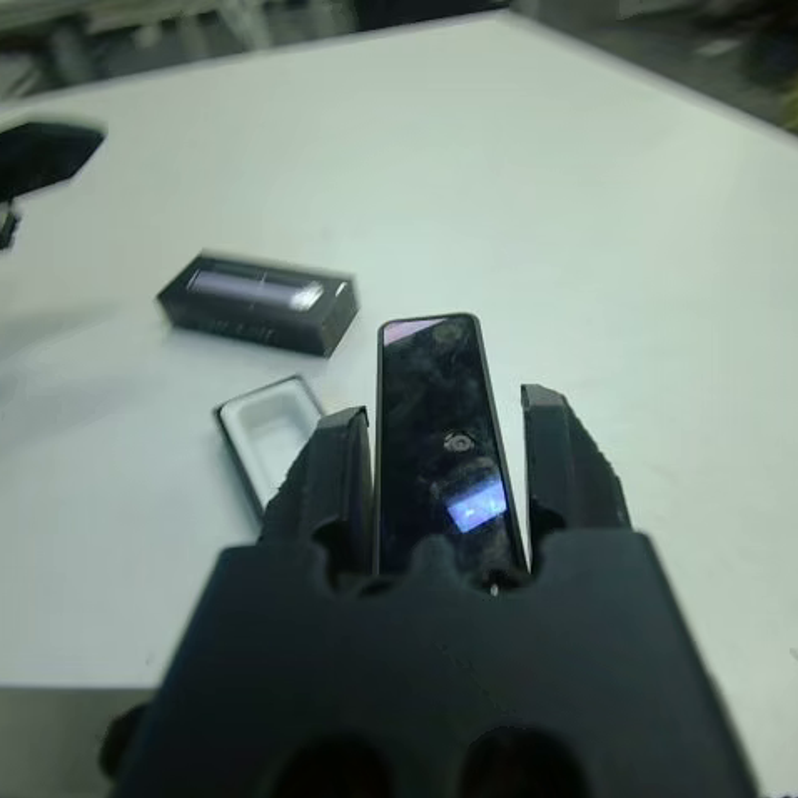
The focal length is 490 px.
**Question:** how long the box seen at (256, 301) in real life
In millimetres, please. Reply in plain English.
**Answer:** The longest visible dimension of the box seen at (256, 301) is 113 mm.

